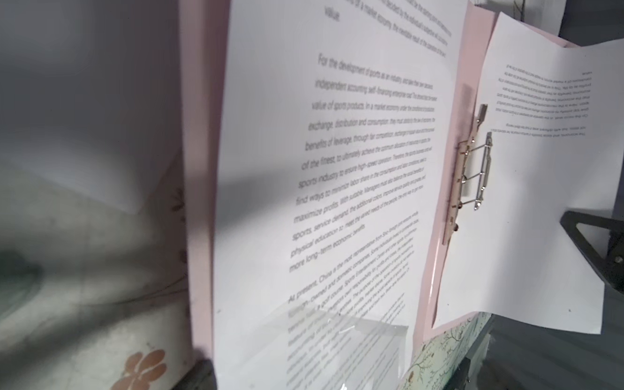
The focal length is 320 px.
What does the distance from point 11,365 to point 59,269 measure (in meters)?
0.02

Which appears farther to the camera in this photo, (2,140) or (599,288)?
(599,288)

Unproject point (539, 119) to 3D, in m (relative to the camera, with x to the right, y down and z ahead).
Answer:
(0.247, -0.076, 0.317)

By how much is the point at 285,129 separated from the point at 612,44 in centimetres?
38.2

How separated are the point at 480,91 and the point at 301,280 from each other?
0.25 m

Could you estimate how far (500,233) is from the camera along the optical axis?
331mm

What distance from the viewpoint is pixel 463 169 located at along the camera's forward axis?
29.1 centimetres

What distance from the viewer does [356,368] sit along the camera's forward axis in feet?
0.68

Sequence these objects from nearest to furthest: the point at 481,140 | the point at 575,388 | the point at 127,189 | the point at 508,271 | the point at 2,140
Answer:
the point at 2,140, the point at 127,189, the point at 481,140, the point at 508,271, the point at 575,388

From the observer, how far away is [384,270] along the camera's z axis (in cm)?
20.7

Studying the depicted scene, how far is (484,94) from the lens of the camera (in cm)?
28.4

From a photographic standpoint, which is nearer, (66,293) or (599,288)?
(66,293)

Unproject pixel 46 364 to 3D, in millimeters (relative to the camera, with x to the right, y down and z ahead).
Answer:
(-72, 43, 94)

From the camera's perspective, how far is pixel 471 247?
0.32 m

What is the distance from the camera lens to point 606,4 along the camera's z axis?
1.647 feet

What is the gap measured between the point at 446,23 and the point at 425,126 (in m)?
0.06

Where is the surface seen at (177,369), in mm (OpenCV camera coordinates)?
(-49, 60, 123)

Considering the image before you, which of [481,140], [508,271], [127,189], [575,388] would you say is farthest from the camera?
[575,388]

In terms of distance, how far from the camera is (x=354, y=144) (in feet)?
0.47

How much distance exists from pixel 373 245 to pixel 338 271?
34mm

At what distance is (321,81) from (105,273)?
0.293 ft

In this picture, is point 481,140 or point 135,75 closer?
point 135,75

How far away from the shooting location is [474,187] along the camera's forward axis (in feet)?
0.98
